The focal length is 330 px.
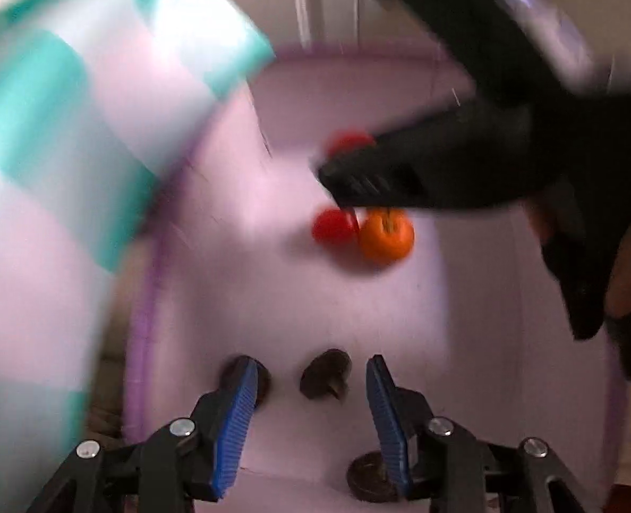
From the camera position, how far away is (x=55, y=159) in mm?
86

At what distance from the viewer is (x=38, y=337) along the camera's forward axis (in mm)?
82

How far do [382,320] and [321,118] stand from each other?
0.178 metres

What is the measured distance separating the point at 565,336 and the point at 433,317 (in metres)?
0.106

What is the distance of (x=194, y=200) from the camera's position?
195mm

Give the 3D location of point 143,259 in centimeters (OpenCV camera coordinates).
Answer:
(-8.7, 0.0, 14.9)

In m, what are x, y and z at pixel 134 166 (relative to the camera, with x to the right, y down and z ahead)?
(-0.086, -0.045, 0.136)

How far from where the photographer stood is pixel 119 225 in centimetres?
13.2

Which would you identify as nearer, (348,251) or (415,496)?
(415,496)

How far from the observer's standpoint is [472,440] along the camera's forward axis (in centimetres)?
6.4

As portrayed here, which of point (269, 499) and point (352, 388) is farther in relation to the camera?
point (352, 388)

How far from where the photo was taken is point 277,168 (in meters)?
0.306

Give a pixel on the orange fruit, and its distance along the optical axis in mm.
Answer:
[386, 238], 230 mm

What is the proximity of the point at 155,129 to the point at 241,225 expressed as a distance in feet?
0.449

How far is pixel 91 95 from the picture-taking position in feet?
0.320

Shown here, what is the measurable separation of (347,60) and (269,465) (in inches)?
12.17

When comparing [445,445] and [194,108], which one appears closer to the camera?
[445,445]

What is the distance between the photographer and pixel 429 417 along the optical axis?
7.7 centimetres
